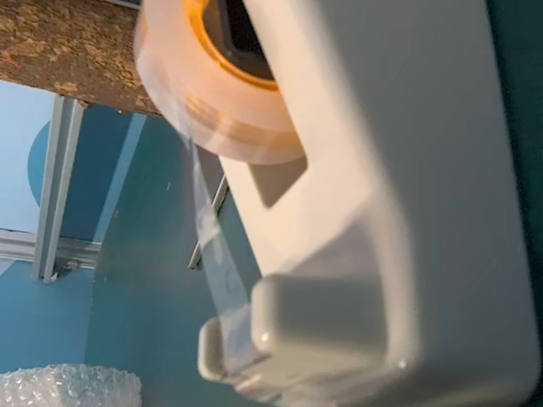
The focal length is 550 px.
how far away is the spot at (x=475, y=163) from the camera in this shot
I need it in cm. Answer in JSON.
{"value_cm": 9.5}

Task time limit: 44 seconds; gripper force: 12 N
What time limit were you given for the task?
44 seconds

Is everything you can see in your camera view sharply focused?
No, the image is rather soft, with blur on the close-up objects.

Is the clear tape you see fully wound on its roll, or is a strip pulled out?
A strip is pulled out

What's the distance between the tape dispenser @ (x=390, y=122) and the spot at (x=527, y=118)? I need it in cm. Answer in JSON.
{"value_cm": 2.9}

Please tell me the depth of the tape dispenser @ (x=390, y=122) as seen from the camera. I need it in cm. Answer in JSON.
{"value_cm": 9.2}

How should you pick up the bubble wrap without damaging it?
Grip it gently so the air bubbles don't pop.

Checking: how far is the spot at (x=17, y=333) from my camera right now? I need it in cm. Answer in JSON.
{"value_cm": 86.0}

